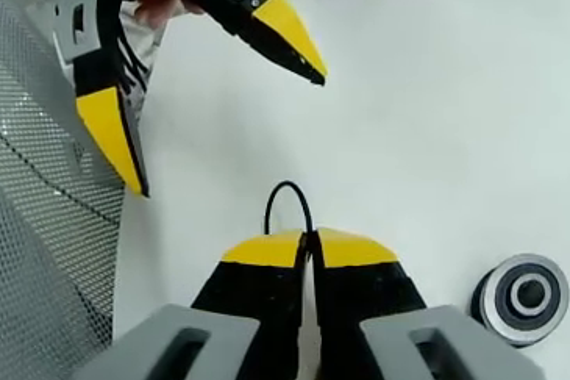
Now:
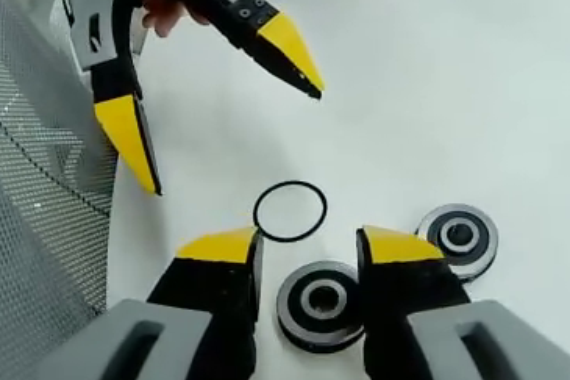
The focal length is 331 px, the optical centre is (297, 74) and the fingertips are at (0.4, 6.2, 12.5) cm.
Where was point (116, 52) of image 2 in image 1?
[100, 43]
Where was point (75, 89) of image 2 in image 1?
[63, 87]
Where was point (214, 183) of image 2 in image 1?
[213, 185]
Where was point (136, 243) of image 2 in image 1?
[139, 255]
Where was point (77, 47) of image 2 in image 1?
[60, 40]
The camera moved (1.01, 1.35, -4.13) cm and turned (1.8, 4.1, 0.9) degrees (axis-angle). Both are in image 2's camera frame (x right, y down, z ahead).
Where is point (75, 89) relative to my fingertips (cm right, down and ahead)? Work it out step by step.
In image 1: (63, 87)
Lens distortion: too large to triangulate
Depth ≈ 24.7 cm
Right of the camera ≈ -19.8 cm
Down from the camera ≈ 1.4 cm
Offset = (right, down, depth) - fingertips = (-19.8, 1.4, 24.7) - (0.4, 6.2, 12.5) = (-20.2, -4.8, 12.2) cm
Would closing now pinch that exact spot? no
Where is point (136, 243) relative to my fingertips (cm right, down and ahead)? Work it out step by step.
In image 1: (139, 255)
Lens distortion: too large to triangulate
Depth ≈ 16.6 cm
Right of the camera ≈ -9.8 cm
Down from the camera ≈ 10.3 cm
Offset = (right, down, depth) - fingertips = (-9.8, 10.3, 16.6) - (0.4, 6.2, 12.5) = (-10.2, 4.1, 4.1) cm
Would closing now pinch that exact spot? no
